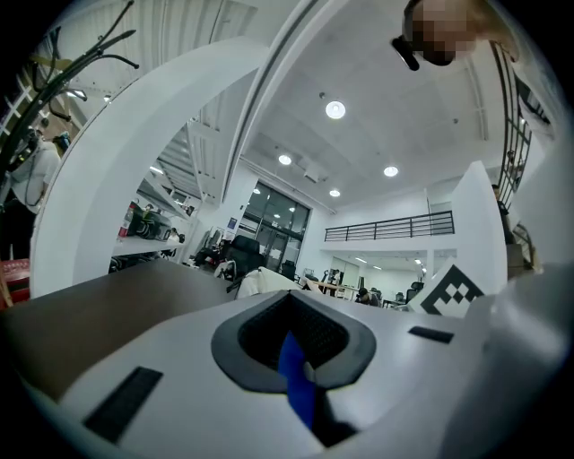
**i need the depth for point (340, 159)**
506.4 centimeters

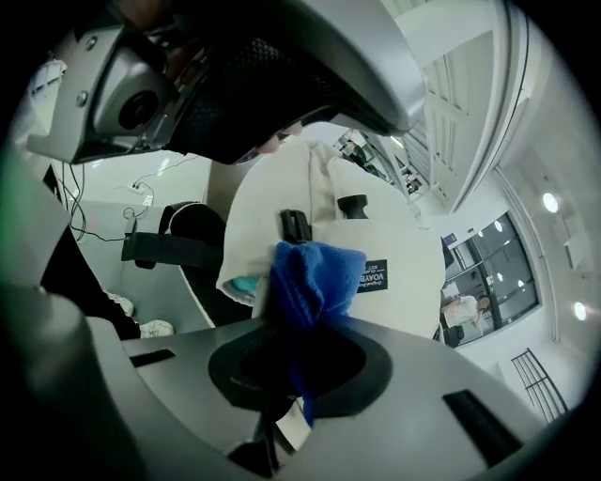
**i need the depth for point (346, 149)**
90.7 centimeters

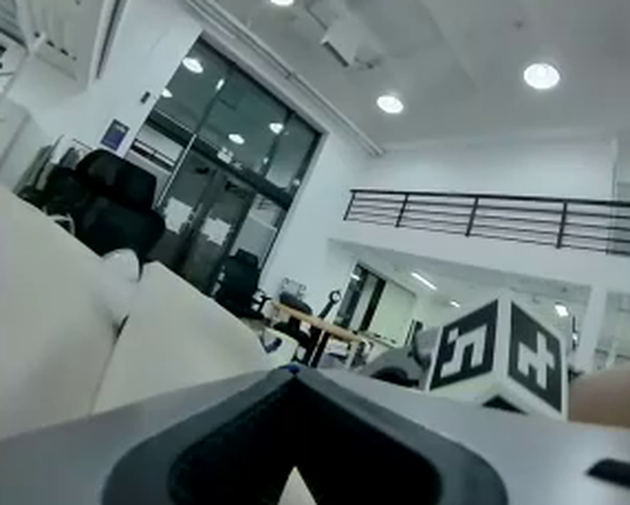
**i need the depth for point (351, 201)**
722.6 centimeters

